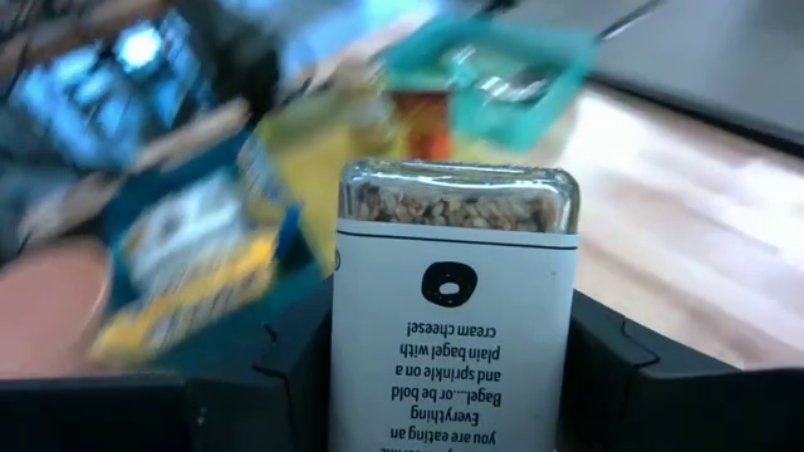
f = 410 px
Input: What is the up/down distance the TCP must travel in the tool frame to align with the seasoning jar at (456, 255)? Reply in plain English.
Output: Approximately 2.6 cm up.
